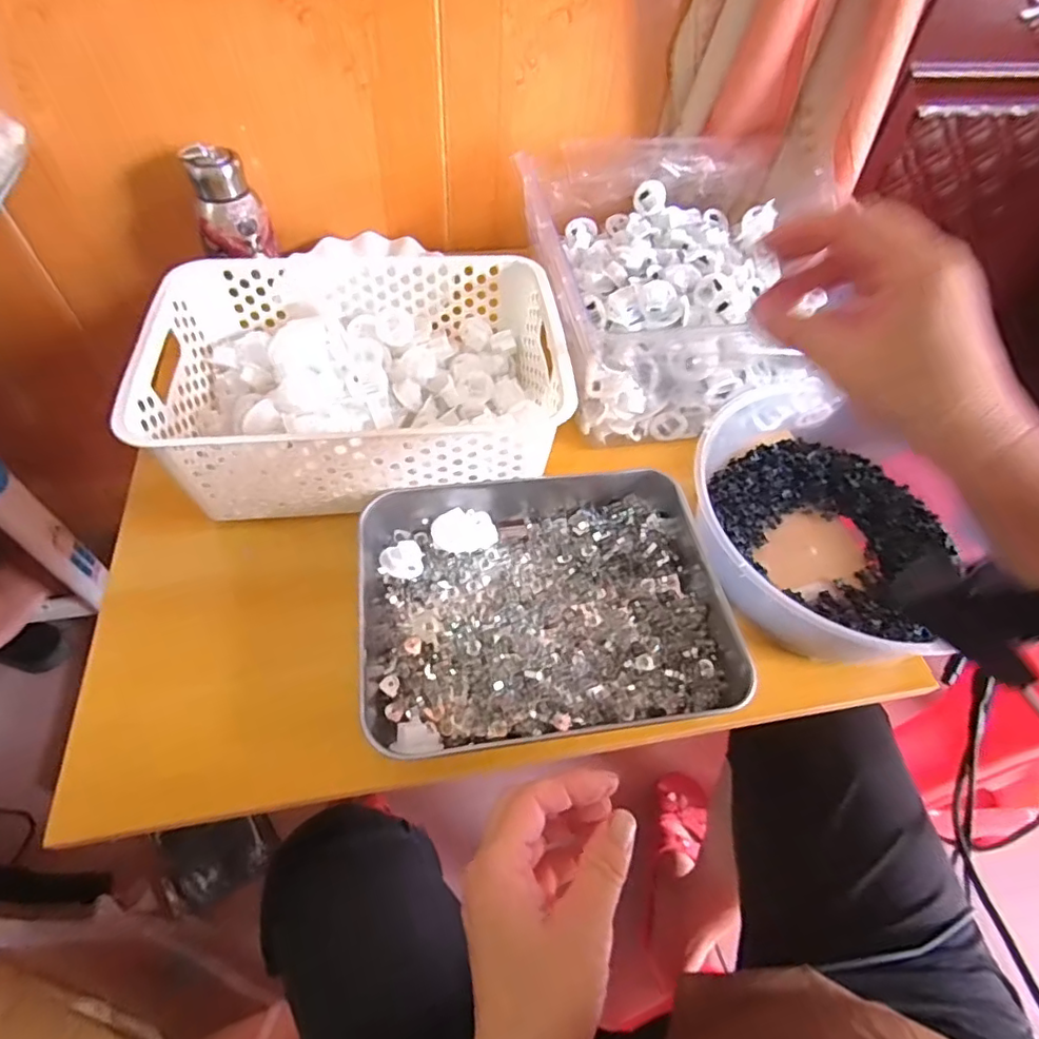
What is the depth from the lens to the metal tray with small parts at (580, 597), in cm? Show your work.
Edges: (361, 669), (754, 669)
True size parallel to the image plane ≈ 29.2 cm
Size in the image = 754 − 361 = 393 px
Focal length ≈ 590 px
Depth = focal length × true size ÷ size in the image = 590 × 29.2 ÷ 393 = 43.8 cm
